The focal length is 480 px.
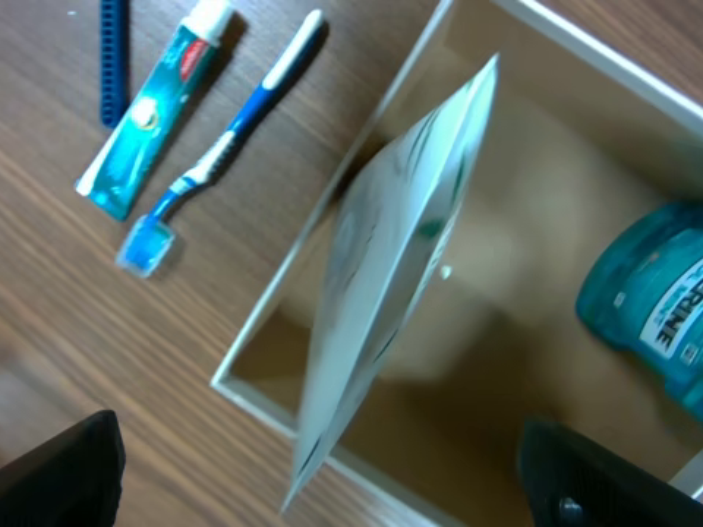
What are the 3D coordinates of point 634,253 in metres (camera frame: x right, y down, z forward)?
(0.140, -0.005, 0.240)

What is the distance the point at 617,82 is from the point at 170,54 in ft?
0.704

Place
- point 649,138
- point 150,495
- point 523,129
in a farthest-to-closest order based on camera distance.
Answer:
point 150,495 > point 523,129 > point 649,138

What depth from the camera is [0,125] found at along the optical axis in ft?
0.955

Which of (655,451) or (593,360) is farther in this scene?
(593,360)

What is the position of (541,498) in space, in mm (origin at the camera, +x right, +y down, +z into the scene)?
(35, 44, 89)

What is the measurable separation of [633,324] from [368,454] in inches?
5.34

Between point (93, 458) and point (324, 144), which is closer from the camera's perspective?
point (93, 458)

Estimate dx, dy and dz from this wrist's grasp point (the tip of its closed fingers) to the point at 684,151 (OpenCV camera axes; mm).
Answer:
(135, -79, 95)

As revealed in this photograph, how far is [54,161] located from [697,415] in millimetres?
351

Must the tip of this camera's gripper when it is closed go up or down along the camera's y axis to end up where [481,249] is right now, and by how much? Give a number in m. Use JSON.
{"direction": "up", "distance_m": 0.043}

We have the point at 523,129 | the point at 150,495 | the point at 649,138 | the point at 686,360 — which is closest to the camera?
the point at 686,360

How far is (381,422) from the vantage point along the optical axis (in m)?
0.274

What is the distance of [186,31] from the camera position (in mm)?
248

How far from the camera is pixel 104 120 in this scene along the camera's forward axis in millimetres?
275

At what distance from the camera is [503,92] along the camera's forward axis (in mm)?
256

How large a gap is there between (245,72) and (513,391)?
24.8cm

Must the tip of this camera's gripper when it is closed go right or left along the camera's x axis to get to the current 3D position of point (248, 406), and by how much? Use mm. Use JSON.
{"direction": "left", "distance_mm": 40}

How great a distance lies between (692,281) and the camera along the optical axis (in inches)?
7.50

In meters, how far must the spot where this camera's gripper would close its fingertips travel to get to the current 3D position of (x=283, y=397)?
0.129

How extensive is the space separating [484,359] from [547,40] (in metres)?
0.184

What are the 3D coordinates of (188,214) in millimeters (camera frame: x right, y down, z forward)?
(-102, -31, 291)

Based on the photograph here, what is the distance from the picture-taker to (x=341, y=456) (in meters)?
0.215

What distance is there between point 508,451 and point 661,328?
0.478 ft

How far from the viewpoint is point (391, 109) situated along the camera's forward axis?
0.195 meters

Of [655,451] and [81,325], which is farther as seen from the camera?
[81,325]

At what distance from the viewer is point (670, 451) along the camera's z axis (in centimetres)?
20.8
